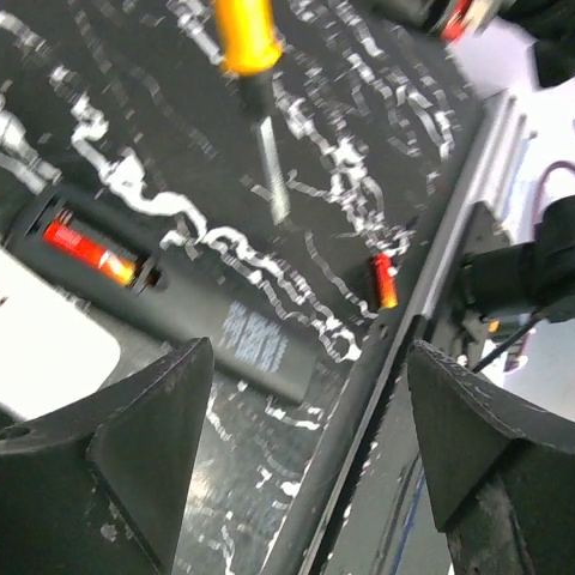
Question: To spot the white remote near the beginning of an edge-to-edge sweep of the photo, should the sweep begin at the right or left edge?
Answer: left

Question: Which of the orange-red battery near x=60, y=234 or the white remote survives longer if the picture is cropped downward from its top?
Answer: the white remote

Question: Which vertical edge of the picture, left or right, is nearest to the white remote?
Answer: left

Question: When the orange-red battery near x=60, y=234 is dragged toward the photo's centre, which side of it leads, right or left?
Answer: right

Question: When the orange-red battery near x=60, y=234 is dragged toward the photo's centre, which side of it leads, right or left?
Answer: right

